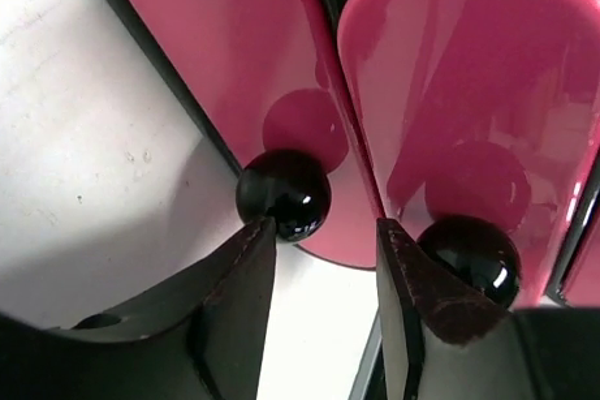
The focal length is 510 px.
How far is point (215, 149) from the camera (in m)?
0.181
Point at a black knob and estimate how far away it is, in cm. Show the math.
Position in the image: (284, 185)
Opposite edges: (242, 172), (327, 213)
Apparent span = √((327 − 242)² + (213 − 172)²) = 94 px
Physical span ≈ 2.9 cm
Depth = focal length × physical span ÷ apparent span = 510 × 2.9 ÷ 94 = 15.7 cm
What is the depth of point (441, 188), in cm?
13.6
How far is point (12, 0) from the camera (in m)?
0.103
